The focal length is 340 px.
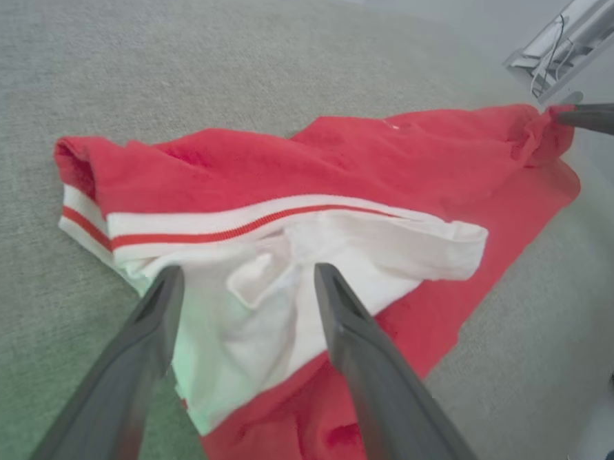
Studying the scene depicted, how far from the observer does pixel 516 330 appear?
0.801ft

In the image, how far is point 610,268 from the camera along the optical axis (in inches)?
14.65

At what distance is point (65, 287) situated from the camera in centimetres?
10.9

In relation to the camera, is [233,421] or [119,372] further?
[233,421]

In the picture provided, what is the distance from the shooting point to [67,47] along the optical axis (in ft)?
0.509

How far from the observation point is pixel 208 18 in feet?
0.740

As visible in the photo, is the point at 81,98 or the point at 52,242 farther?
the point at 81,98

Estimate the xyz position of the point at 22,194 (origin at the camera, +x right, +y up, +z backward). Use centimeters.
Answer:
(-10.9, 1.3, -11.3)

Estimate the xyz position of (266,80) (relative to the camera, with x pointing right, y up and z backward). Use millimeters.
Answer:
(-27, 99, -217)

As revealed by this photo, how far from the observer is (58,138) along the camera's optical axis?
130 millimetres

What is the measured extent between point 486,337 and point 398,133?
0.449 feet

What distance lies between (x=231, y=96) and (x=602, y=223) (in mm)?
442

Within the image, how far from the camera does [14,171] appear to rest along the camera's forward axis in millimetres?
115

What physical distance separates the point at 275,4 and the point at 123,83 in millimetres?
184

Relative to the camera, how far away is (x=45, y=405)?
0.094 metres

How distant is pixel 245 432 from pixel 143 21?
23.1 centimetres

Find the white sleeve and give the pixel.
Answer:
(256, 303)

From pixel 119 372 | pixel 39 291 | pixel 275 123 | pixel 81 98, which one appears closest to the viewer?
pixel 119 372
